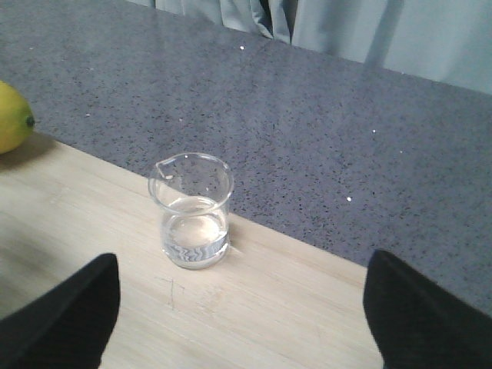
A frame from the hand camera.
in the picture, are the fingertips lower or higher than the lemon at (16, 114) In the picture, the fingertips appear lower than the lemon at (16, 114).
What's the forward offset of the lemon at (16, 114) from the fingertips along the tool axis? Still 18.3 centimeters.
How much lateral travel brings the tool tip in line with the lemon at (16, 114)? Best guess: 17.0 centimeters to the left.
